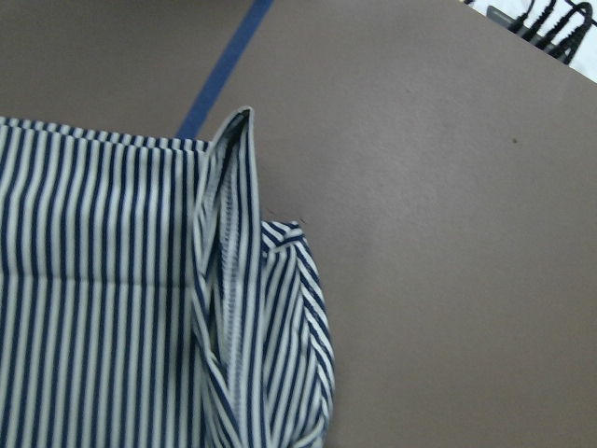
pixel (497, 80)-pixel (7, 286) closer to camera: pixel (7, 286)
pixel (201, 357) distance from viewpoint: 8.2 inches
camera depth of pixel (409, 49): 11.2 inches
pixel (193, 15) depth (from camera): 10.0 inches
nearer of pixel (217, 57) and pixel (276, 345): pixel (276, 345)
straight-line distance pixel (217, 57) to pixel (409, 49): 5.0 inches
